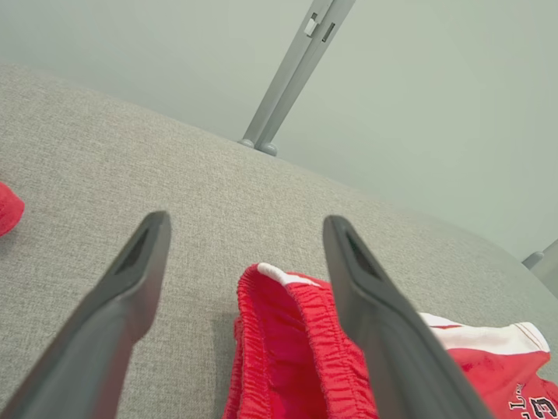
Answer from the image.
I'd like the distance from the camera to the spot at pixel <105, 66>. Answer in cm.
60.9cm, roughly.
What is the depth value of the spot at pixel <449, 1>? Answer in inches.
Looks like 26.8in.
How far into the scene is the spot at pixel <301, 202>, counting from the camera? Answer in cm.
It's 38.5cm away.
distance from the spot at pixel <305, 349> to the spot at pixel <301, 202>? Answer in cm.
Somewhere around 21.0cm.
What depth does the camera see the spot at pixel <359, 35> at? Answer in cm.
Approximately 68.4cm.
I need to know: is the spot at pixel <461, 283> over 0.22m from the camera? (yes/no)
Yes
